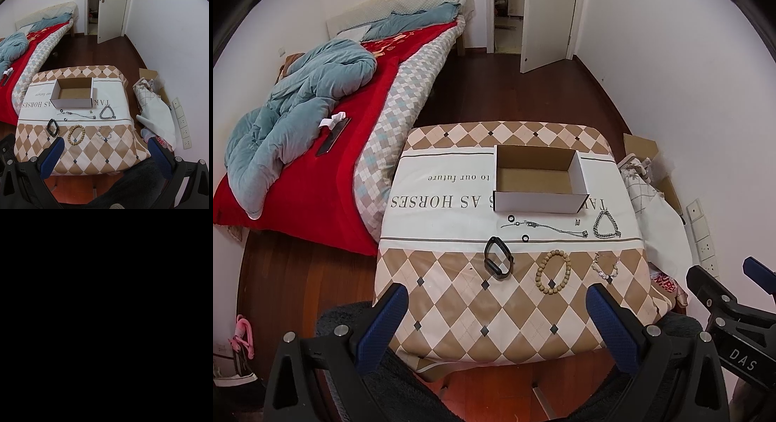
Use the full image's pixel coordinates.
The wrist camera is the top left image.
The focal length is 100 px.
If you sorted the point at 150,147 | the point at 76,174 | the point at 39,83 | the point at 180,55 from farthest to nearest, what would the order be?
the point at 180,55 → the point at 39,83 → the point at 76,174 → the point at 150,147

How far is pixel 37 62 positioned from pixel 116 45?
155.7 centimetres

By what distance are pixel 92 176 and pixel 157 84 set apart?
3.472ft

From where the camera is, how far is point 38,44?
73.8 centimetres

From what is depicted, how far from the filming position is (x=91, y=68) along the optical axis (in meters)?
0.589

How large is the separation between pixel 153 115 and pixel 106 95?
47.4 cm

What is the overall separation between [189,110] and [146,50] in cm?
102.2

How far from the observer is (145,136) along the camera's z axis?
0.764 meters

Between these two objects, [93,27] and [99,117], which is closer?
[99,117]

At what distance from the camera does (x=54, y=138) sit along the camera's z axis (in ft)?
1.186

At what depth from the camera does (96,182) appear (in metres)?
0.606

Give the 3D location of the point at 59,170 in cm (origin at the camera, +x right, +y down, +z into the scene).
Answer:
(-18.0, 25.7, 29.7)

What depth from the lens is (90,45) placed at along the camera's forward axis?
162.3 centimetres

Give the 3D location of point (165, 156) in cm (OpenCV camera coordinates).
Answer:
(5.2, 4.4, 6.4)

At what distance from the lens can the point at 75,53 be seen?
57.37 inches

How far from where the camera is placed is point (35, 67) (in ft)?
2.019

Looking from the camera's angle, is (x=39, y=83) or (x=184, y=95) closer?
(x=39, y=83)

